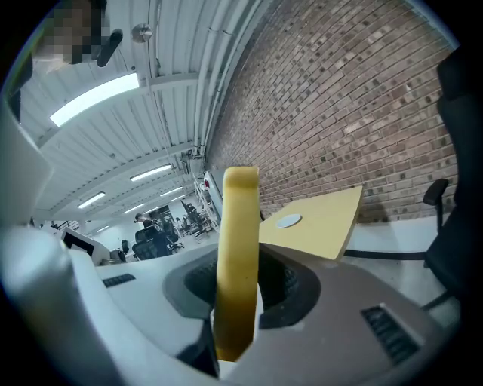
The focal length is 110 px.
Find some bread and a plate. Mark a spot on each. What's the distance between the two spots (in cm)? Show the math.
Bread: pixel (236, 264), depth ≈ 6.7 cm
Plate: pixel (289, 221), depth ≈ 61.3 cm
Difference in the image plane ≈ 30.0 cm
Depth difference = 61.3 − 6.7 = 54.6 cm
Total distance = √(difference in the image plane² + depth difference²) = √(30.0² + 54.6²) = 62.3 cm
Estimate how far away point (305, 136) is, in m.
0.881
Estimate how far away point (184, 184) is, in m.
4.691
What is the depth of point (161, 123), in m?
1.871
